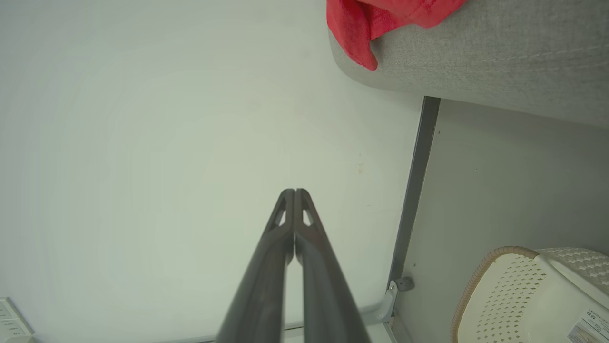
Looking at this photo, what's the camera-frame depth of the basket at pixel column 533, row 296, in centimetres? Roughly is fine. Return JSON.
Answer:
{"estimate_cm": 43}
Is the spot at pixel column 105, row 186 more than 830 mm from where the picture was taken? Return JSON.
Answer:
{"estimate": false}
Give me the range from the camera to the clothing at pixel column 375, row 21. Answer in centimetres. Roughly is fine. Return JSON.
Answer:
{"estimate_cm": 22}
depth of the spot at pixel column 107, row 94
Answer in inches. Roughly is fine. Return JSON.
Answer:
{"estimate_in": 19}
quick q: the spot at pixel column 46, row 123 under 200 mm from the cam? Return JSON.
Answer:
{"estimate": false}
